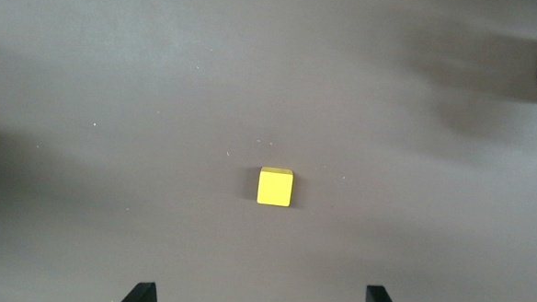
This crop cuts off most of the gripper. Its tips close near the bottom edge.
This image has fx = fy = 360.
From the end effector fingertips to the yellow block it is 369 mm.
